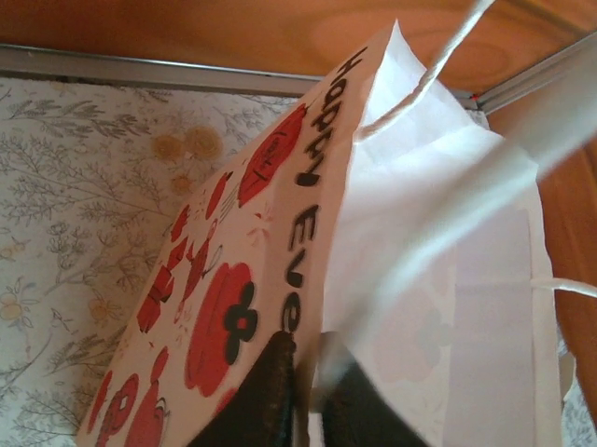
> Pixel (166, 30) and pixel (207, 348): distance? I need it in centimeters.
34.3 cm
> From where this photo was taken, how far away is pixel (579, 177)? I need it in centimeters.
66.3 cm
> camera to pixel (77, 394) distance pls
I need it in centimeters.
27.1 cm
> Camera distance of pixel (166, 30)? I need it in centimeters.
36.0 cm
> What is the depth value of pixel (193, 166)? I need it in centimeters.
36.8 cm
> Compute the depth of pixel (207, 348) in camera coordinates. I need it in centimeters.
13.6 cm
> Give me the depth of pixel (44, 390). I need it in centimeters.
26.1 cm
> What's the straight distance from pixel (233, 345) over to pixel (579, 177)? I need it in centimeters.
77.5 cm
